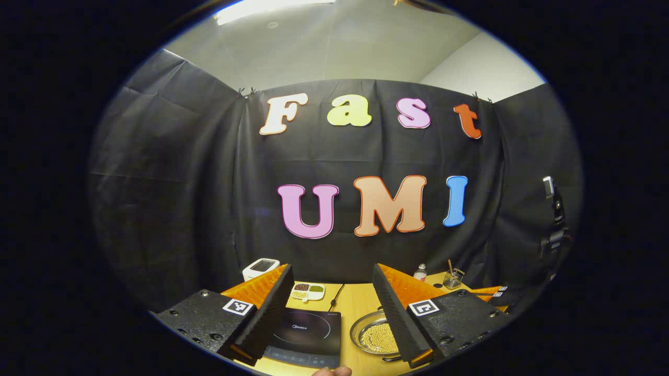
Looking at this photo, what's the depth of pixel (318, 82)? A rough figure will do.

Estimated at 80 cm.

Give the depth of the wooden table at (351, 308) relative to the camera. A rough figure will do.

52 cm.

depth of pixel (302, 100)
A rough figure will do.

Roughly 80 cm.

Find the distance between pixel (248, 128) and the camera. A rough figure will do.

82 cm.

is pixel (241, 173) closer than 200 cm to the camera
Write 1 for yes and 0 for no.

1

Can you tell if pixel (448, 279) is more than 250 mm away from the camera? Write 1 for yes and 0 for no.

1

